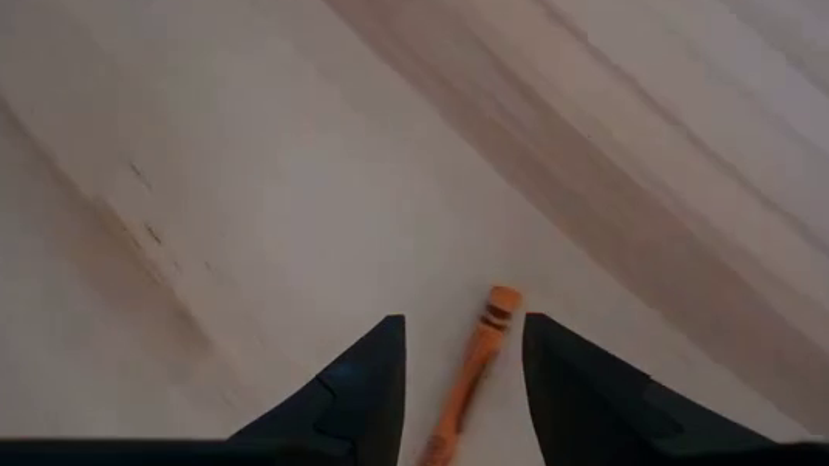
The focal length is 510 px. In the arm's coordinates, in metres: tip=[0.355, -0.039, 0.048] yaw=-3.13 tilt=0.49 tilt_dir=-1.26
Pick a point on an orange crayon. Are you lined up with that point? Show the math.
Orange crayon: at (504, 298)
Where the gripper would land: (477, 321)
Gap right in the image ≈ 0.009 m
Gap up in the image ≈ 0.007 m
Image right, in the arm's axes = (cos(yaw), sin(yaw)) = (cos(-3.13), sin(-3.13)) = (-1.000, -0.012)
Image up, in the arm's axes = (-sin(yaw), cos(yaw)) = (0.012, -1.000)
Move = gap right × image right + gap up × image up = 0.009 × (-1.000, -0.012) + 0.007 × (0.012, -1.000) = (-0.009, -0.007) m
New position = tip + move = (0.355, -0.039) + (-0.009, -0.007) = (0.346, -0.046) m
Distance to move = √((-0.009)² + (-0.007)²) = 0.011 m
Lined up (within 0.02 m)? 0.011 < 0.02, so yes
